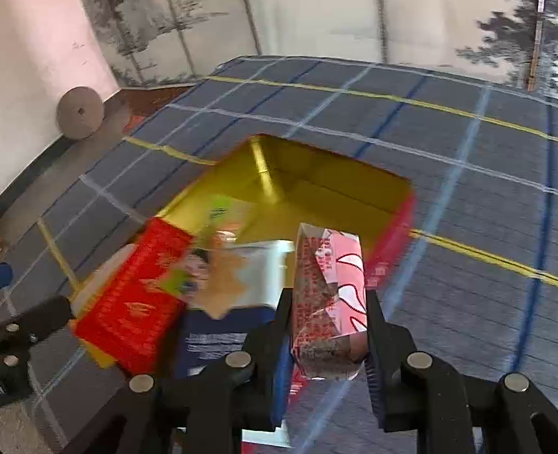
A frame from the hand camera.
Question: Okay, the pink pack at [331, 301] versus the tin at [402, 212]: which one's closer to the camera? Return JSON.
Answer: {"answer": "pink pack"}

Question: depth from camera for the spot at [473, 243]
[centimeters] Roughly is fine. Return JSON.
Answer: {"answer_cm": 23}

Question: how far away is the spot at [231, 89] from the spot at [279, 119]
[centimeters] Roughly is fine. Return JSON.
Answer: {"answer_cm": 18}

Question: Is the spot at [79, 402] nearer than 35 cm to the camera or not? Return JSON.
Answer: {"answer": true}

